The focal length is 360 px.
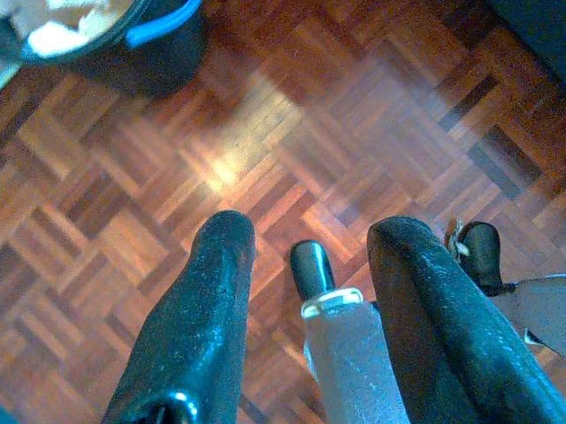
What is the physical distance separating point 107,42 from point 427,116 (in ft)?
1.719

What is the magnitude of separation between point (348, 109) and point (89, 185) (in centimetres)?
51.3

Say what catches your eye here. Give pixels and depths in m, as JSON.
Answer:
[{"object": "wood floor", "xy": [292, 124], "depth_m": 0.657}]

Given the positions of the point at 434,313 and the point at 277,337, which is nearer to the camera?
the point at 434,313

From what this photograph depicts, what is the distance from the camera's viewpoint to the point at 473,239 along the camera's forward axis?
2.097 feet

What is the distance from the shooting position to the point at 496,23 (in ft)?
2.044

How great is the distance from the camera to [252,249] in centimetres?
9.6

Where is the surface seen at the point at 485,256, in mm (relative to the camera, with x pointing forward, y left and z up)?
(629, -352, -77)

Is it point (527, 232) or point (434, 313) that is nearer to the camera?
point (434, 313)

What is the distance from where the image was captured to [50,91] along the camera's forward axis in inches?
26.36

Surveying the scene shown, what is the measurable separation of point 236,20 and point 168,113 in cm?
21.1

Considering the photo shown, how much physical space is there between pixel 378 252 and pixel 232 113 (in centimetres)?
61.3

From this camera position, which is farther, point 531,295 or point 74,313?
point 74,313

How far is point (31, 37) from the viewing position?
46.6 centimetres

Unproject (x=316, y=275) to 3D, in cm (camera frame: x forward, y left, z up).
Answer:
(61.8, -5.2, -10.8)

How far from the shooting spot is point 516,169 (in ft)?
2.120

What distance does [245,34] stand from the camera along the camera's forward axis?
651 millimetres

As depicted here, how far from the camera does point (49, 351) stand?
69.9 centimetres
